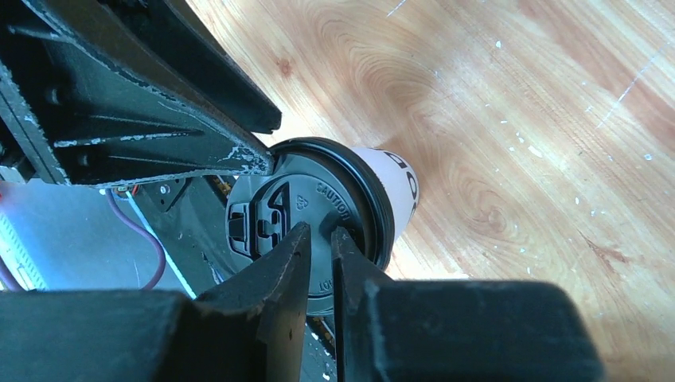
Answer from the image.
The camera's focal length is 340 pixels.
Question: How much distance lies between the surface at <284, 127> and the surface at <218, 156>, point to point?
Answer: approx. 0.151 m

Question: How much distance lies between the surface at <421, 126> and the surface at <139, 229>, point to point?
Answer: approx. 0.350 m

Question: How much distance lies between the surface at <127, 213> and the surface at <210, 108>, point to point?
Answer: approx. 0.373 m

Question: From the camera, how far is the surface at <139, 229>?
Answer: approx. 0.406 m

Question: how much behind the surface at <284, 127> is the surface at <127, 213>
Answer: approx. 0.133 m

Question: i need the depth for the surface at <204, 41>
Answer: approx. 0.144 m

